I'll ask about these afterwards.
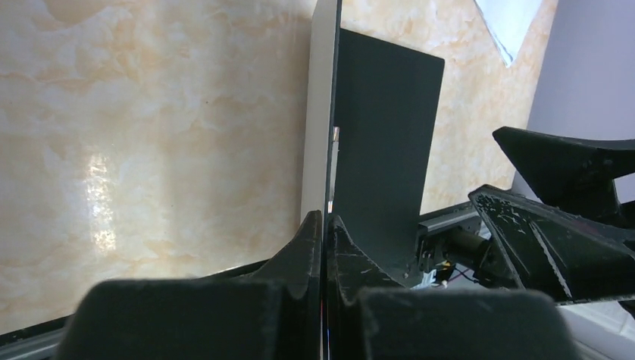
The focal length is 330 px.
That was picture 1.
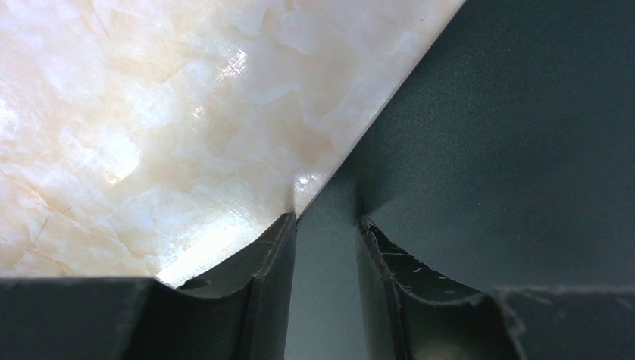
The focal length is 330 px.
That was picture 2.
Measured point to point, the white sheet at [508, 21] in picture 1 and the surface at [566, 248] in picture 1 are 504 millimetres apart.
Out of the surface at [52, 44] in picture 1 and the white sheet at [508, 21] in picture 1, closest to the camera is the surface at [52, 44] in picture 1.
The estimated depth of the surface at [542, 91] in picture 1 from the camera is 702 millimetres.
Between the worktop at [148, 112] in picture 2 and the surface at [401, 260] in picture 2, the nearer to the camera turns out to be the surface at [401, 260] in picture 2.
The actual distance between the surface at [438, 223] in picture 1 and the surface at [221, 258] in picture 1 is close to 386 millimetres.
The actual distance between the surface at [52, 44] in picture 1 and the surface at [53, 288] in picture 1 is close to 186 millimetres.
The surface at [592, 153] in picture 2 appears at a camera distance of 135 millimetres.
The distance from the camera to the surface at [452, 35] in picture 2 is 108 millimetres.
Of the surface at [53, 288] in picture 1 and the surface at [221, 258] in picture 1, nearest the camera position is the surface at [53, 288] in picture 1.
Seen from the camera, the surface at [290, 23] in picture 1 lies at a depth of 318 millimetres.
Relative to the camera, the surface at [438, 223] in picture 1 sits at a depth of 572 millimetres.
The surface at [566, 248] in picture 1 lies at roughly 185 millimetres from the camera.
